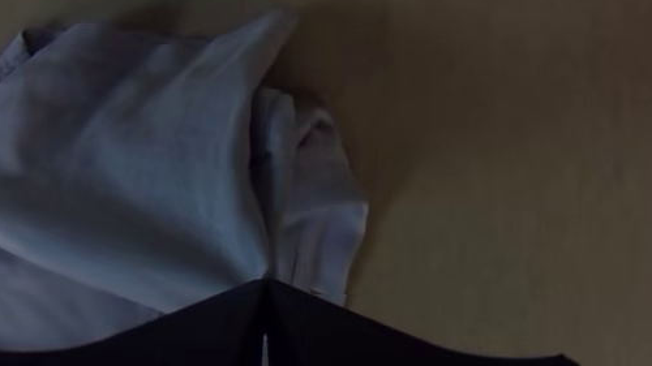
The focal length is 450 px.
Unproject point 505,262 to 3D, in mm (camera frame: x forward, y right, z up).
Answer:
(201, 87, -38)

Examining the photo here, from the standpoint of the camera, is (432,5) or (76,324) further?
(432,5)

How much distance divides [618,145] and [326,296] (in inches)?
6.95

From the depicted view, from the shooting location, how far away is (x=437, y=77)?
0.20m

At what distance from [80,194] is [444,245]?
15.6 cm

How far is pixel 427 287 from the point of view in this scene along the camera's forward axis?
198 mm

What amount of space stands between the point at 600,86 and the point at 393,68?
0.12 meters

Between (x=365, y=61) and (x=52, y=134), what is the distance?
14.1cm

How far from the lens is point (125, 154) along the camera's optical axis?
6.11 inches

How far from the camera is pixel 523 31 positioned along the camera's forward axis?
209mm

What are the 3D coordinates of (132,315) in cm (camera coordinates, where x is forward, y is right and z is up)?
(17.9, -8.4, -6.0)

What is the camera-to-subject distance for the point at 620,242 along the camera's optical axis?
0.20 m

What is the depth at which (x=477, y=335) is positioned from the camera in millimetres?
198

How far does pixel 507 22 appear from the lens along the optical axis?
20.9 cm

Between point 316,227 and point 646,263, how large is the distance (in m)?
0.19

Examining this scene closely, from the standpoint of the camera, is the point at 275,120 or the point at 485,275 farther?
the point at 485,275

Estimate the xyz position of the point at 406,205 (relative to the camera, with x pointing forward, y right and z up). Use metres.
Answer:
(0.200, 0.036, -0.010)

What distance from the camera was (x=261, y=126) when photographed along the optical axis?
161 mm

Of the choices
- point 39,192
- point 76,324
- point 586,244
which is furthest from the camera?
point 586,244

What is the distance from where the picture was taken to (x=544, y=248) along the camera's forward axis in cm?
20.2

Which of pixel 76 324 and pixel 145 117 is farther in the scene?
pixel 76 324

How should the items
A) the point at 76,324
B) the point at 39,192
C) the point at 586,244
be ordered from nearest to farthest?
the point at 39,192, the point at 76,324, the point at 586,244
